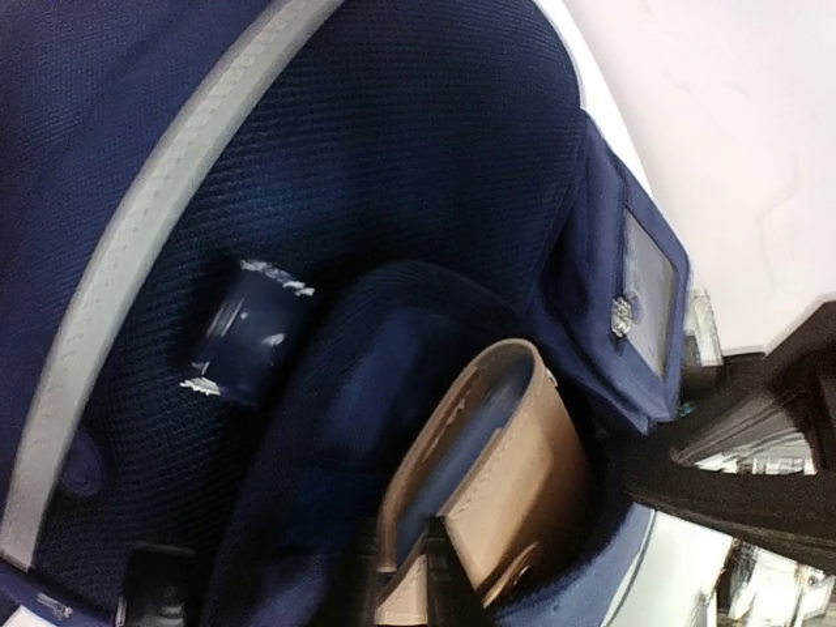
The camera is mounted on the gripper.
Input: On screen, relative to the tan case near (523,457), is the small dark blue wrapper near (250,333) up or down?
Output: Up.
Input: Compared with the tan case near (523,457), which side is the small dark blue wrapper near (250,333) on in the image, left or right?
Output: Left.
